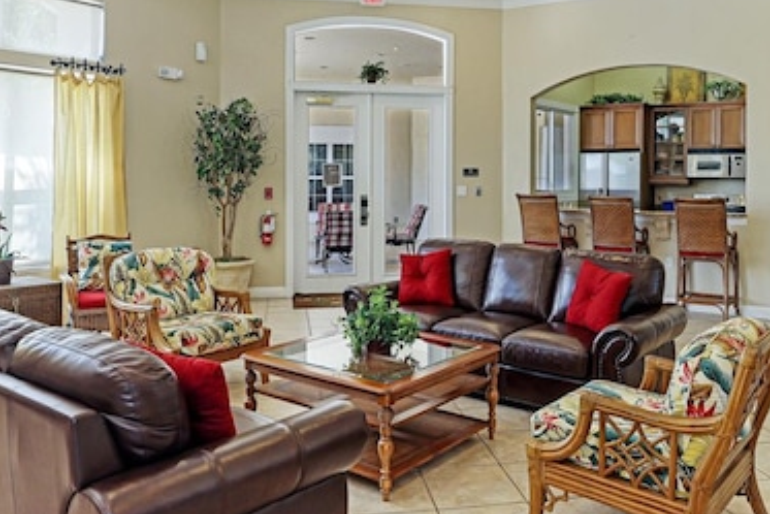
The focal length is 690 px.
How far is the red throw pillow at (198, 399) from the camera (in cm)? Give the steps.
Edge pixels: (176, 354), (217, 443)
Actual size ≈ 29.4 cm
Size in pixels = √((217 - 176)² + (443 - 354)²) = 98 px
Depth = focal length × actual size / size in pixels = 690 × 29.4 / 98 = 207.0 cm
